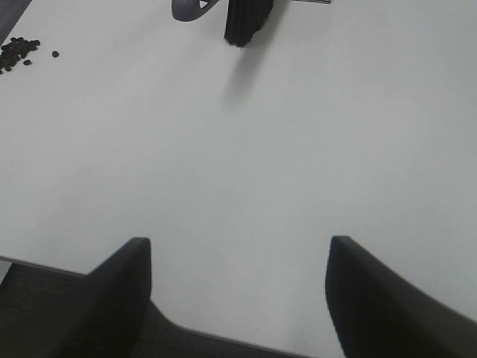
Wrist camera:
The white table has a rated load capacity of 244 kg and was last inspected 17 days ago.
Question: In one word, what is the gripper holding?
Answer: Nothing

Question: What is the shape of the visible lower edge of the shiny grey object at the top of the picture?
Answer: The visible lower edge is curved and rounded.

Question: Describe the move, relative to the hand, that would put the fingertips at the spot near (242,19). (in cm) Round it.
Answer: Relative to the gripper's fingertips, the spot near (242,19) is positioned 1 cm to the right, 8 cm up and 43 cm forward.

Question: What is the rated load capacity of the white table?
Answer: 244 kg

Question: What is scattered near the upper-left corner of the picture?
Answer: Small dark bean-like pieces

